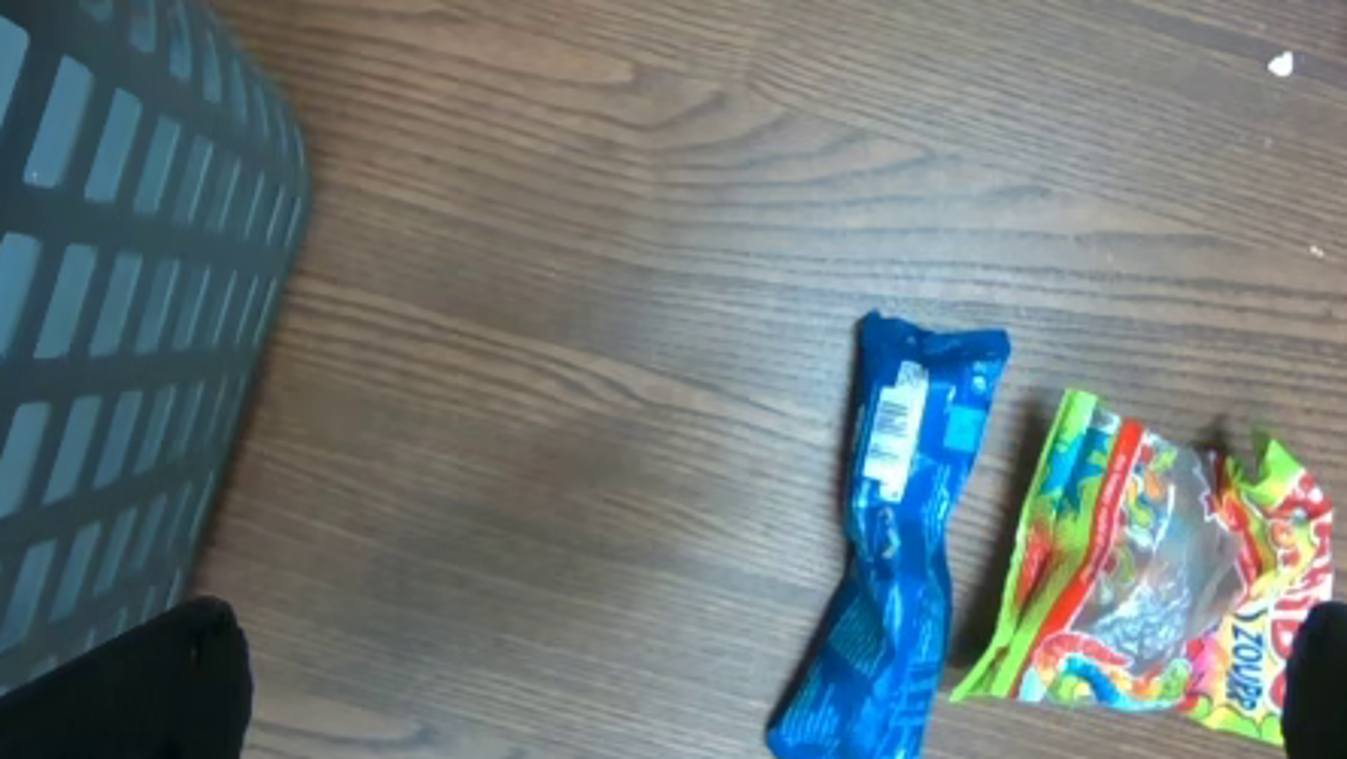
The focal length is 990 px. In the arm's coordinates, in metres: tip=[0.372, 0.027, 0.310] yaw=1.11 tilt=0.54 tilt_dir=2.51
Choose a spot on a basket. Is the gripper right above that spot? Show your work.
Basket: pixel (50, 280)
Going straight down, the gripper lands at: (669, 443)
Error right in the picture ≈ -0.143 m
Error up in the picture ≈ 0.046 m
Picture right, in the arm's axes = (cos(yaw), sin(yaw)) = (cos(1.11), sin(1.11)) = (0.445, 0.896)
Picture up, in the arm's axes = (-sin(yaw), cos(yaw)) = (-0.896, 0.445)
Move = error right * picture right + error up * picture up = -0.143 * (0.445, 0.896) + 0.046 * (-0.896, 0.445) = (-0.105, -0.108) m
Target = tip + move = (0.372, 0.027) + (-0.105, -0.108) = (0.267, -0.081) m
Distance to move = sqrt((-0.105)^2 + (-0.108)^2) = 0.151 m
Lined up (within 0.02 m)? 0.151 >= 0.02, so no
